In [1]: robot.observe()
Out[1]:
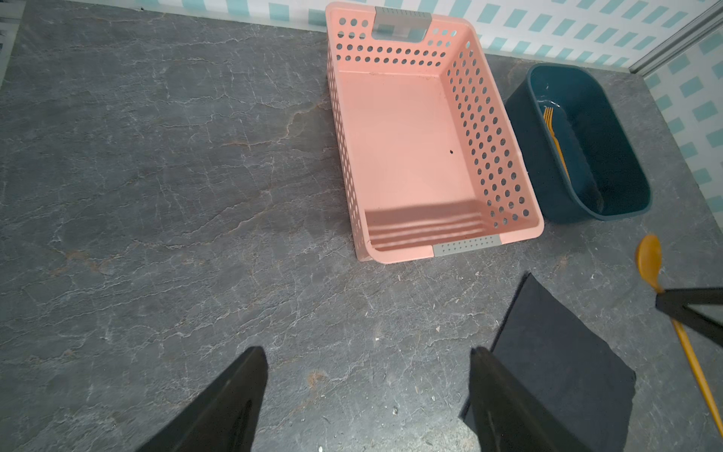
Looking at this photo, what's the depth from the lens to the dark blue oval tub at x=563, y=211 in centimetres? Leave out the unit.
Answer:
35.9
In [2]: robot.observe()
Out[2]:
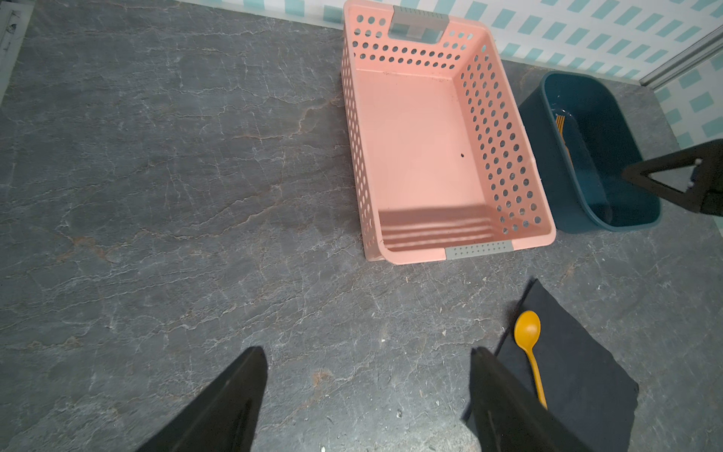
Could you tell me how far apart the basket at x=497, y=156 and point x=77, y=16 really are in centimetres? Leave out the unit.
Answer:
54.4
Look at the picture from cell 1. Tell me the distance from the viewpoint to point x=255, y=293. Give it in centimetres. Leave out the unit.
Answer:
26.9
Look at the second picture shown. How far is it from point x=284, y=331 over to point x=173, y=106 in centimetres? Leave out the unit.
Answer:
27.4
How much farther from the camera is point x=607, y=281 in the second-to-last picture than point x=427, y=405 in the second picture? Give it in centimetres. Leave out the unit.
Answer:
11.5
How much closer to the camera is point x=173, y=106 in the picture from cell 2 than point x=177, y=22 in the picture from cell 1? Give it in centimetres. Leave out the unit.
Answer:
4.6
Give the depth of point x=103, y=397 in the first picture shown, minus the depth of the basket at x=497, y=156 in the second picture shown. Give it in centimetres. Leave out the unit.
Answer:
-12.8
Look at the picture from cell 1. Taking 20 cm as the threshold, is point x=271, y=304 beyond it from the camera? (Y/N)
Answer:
Y
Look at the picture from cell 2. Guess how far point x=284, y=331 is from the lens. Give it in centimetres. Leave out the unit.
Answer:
25.9
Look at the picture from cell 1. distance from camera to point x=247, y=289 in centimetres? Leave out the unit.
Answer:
26.9
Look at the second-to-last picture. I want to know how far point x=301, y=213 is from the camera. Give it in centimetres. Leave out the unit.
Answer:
30.6
